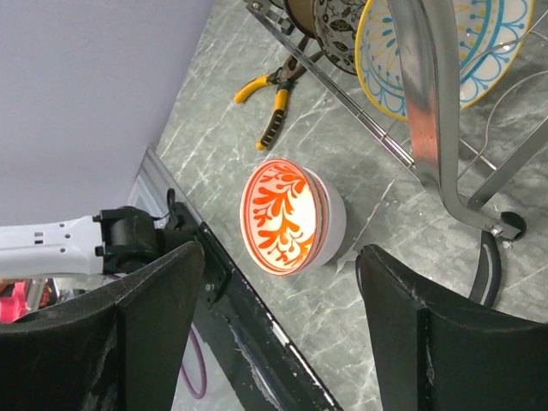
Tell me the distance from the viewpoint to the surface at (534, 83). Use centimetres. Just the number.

27.7

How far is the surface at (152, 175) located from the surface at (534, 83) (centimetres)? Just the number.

64.8

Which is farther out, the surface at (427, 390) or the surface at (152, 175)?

surface at (152, 175)

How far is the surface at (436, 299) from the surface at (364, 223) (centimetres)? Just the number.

29.7

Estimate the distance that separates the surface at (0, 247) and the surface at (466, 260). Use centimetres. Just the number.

48.8

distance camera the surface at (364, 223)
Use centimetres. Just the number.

37.7

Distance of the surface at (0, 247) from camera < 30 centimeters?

no

